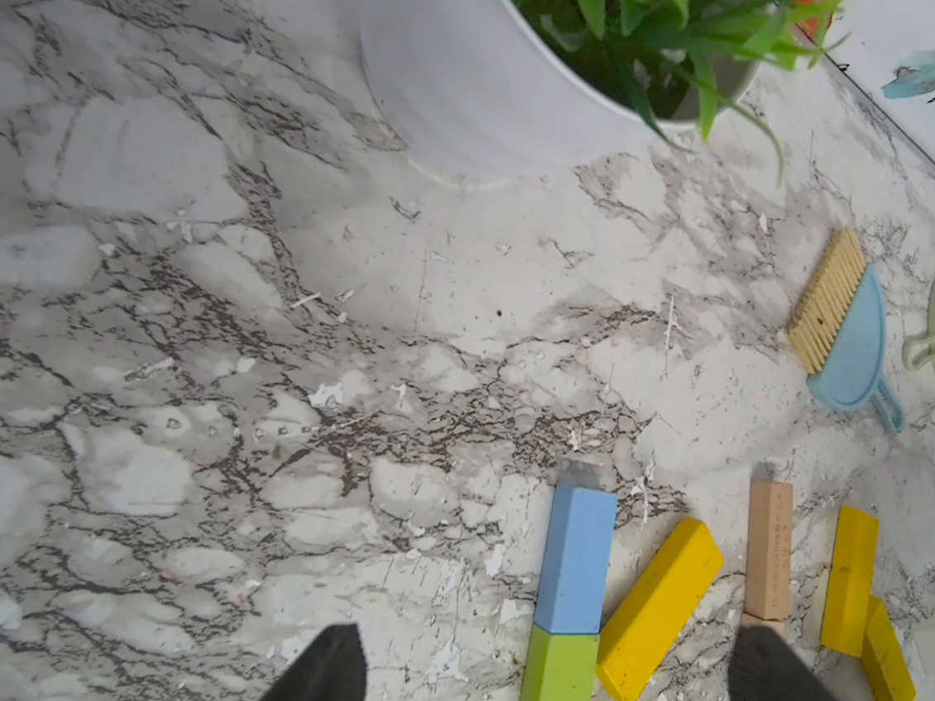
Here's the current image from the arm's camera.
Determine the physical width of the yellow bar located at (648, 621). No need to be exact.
34 mm
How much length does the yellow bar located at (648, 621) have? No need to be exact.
93 mm
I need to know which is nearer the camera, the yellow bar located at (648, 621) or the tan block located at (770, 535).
The yellow bar
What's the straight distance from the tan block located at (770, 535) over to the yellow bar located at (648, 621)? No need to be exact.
108 mm
